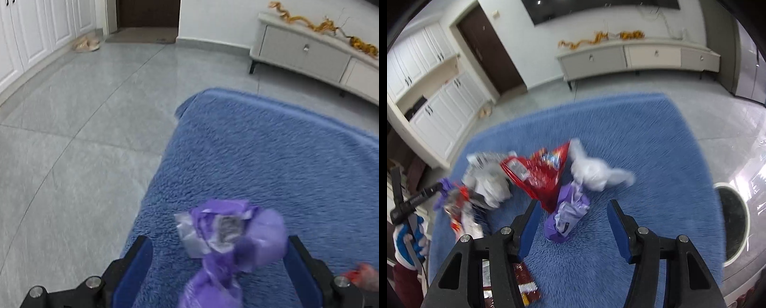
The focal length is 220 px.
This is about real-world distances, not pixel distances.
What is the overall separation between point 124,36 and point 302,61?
5.474ft

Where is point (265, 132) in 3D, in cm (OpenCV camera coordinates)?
(7.5, -2.2, 20.4)

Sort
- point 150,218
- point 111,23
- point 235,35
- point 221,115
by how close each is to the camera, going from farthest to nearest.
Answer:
point 111,23, point 235,35, point 221,115, point 150,218

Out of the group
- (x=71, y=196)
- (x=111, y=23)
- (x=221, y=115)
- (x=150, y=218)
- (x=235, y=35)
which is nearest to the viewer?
(x=150, y=218)

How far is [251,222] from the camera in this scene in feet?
0.33

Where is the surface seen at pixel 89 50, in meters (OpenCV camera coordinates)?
(-0.935, -0.969, 1.679)

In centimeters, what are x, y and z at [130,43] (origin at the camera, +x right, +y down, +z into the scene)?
(-55.9, -101.8, 176.2)

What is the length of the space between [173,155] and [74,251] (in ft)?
1.86

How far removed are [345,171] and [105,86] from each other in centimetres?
128.4

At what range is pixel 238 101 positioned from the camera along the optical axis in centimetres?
23.9

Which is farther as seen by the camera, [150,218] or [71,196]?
[71,196]

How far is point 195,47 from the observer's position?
160.0cm

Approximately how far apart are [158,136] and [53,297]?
83.4 centimetres

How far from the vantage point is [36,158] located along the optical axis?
796mm

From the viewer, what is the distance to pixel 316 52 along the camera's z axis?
42.78 inches

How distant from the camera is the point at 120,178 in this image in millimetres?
729

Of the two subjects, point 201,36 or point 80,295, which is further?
point 201,36

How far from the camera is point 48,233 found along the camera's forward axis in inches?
22.37

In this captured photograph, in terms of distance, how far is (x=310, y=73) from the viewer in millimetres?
1198

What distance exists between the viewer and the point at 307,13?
109.9 centimetres

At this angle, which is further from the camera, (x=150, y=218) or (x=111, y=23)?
(x=111, y=23)

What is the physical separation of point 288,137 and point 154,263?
170 millimetres

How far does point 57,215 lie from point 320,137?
0.75 metres
